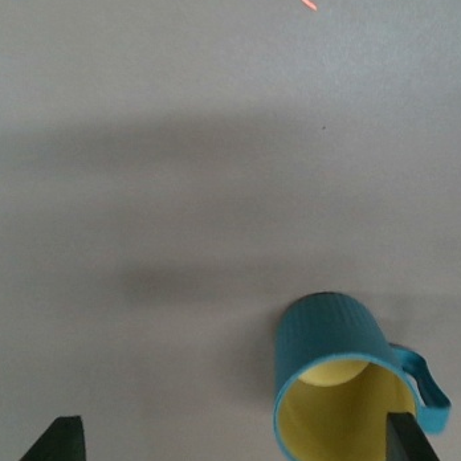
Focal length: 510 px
Left/right offset of the cup at [341, 376] with respect to the end effector? Answer in mm.

right 64

How far in front of the tool tip does the cup at [341, 376] sit along the gripper's pointing direction, ignoring sideways offset? Answer in mm. Number only.

200

